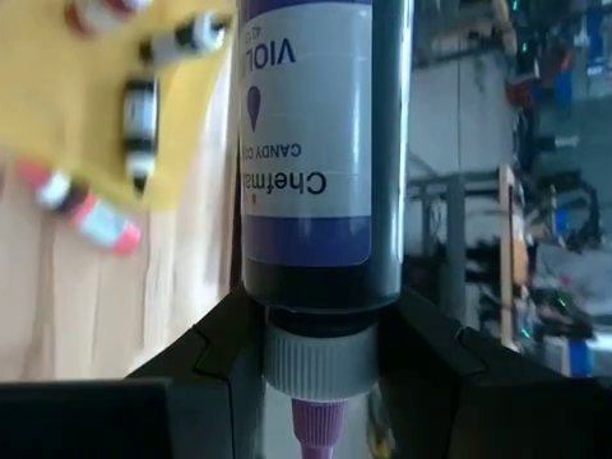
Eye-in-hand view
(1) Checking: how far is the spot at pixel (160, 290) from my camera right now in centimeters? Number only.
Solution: 44.8
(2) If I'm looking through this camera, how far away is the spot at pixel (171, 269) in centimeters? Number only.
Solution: 46.2
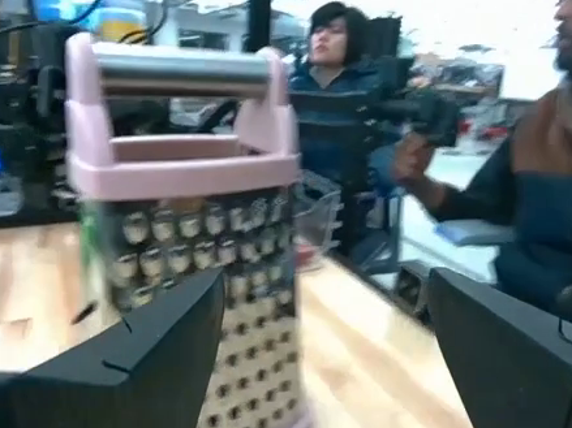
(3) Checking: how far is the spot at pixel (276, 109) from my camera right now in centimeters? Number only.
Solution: 23.0
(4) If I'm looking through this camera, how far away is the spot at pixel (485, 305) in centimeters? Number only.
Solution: 8.3
